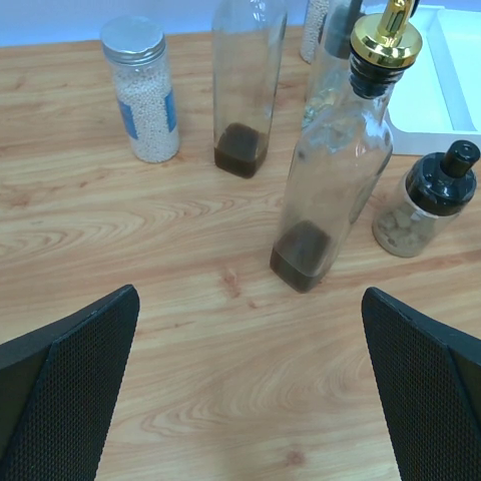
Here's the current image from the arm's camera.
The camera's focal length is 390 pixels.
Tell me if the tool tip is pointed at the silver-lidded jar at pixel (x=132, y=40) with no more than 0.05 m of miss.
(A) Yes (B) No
(B) No

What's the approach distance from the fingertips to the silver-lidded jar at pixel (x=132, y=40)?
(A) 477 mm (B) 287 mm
(B) 287 mm

